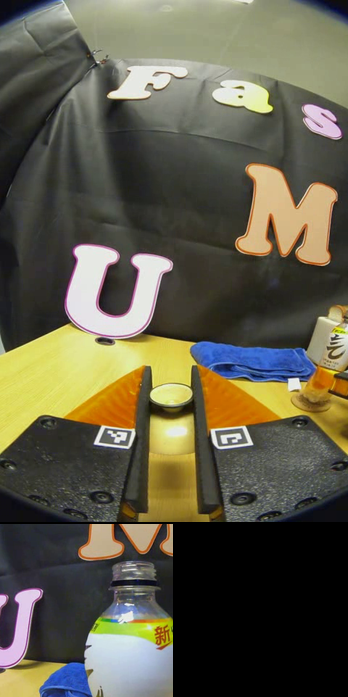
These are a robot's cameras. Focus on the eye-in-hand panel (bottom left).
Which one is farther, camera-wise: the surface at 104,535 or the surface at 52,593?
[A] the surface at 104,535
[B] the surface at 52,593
[B]

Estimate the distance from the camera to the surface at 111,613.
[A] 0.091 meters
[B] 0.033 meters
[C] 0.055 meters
[A]

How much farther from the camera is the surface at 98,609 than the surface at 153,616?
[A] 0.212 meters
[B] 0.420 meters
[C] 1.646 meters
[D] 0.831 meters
[B]

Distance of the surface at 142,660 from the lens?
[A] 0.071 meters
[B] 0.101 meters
[A]

